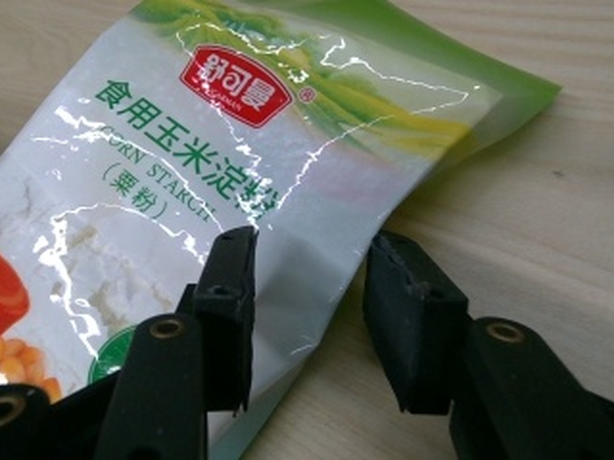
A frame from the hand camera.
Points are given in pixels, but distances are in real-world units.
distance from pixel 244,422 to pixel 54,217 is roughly 69 millimeters
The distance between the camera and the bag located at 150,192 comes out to 104 millimeters.
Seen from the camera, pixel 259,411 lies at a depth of 111 millimeters.
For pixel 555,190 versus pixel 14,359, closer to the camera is pixel 14,359.
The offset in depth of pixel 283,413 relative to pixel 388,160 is 22 millimeters.
